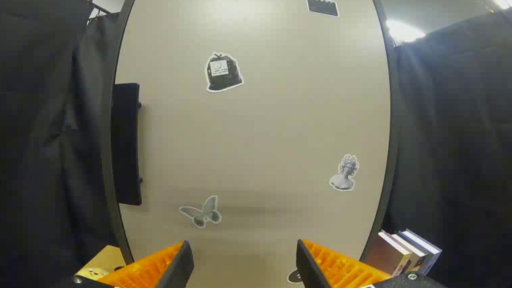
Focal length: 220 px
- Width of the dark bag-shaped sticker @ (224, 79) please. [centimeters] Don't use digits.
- four centimetres
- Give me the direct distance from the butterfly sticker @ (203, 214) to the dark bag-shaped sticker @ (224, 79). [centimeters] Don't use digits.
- eighteen centimetres
